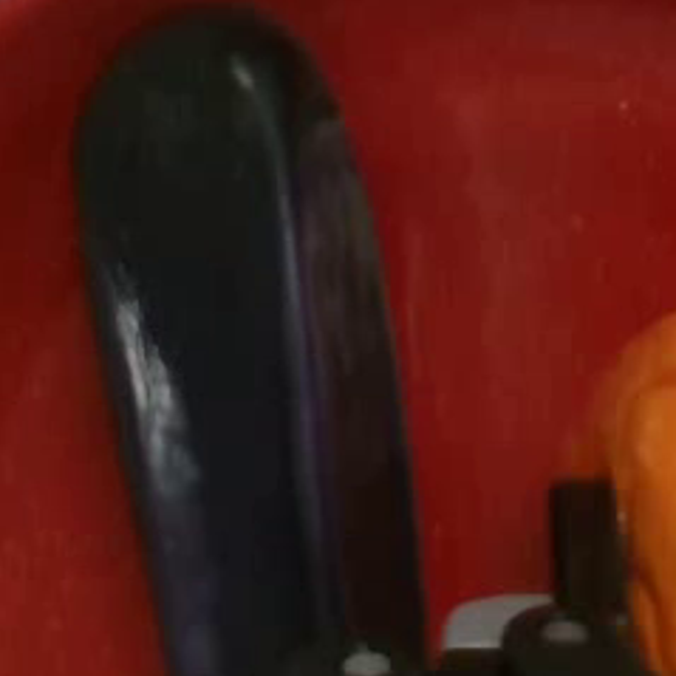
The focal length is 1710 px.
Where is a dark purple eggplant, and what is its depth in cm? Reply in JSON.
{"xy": [230, 388], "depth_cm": 23.2}
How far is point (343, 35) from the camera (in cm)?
26.2
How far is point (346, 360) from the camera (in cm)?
23.9
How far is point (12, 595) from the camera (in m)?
0.269
